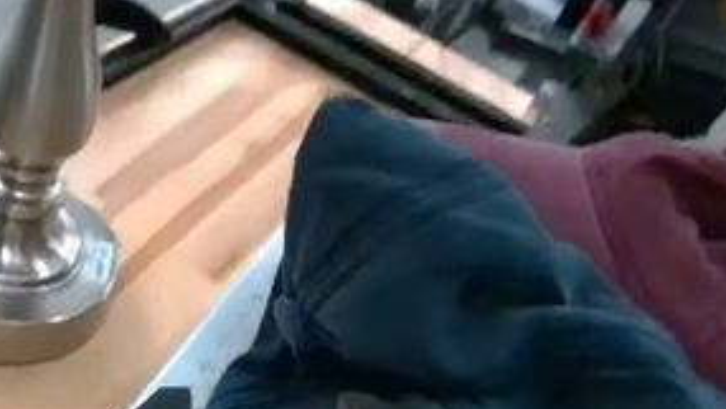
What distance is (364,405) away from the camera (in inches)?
3.98

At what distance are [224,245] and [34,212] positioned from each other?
0.18 metres

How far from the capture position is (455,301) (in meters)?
0.23

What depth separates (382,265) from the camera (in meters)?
0.23

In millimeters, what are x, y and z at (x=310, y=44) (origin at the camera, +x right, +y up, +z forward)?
(-56, 158, 851)

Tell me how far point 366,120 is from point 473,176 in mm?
34

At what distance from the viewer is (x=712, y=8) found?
0.74 m

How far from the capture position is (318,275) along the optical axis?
0.799ft

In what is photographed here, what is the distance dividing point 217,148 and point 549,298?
1.536 ft

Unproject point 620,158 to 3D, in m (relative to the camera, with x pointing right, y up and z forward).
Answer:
(0.106, 0.018, 0.380)

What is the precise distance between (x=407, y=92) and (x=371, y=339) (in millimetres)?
621

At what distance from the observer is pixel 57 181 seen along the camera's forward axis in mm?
433

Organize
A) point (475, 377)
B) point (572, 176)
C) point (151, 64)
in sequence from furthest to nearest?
point (151, 64)
point (572, 176)
point (475, 377)

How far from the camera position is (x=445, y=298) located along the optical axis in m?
0.23

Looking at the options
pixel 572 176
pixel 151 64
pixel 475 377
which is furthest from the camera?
pixel 151 64

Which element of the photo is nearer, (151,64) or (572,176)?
(572,176)

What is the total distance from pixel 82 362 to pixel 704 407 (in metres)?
0.34

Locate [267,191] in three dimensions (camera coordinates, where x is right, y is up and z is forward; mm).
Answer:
(-76, 10, 647)

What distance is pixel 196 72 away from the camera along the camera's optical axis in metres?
0.75

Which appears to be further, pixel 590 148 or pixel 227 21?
pixel 227 21

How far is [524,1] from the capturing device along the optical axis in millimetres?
3400

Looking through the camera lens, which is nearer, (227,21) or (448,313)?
(448,313)

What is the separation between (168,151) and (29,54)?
0.28 metres
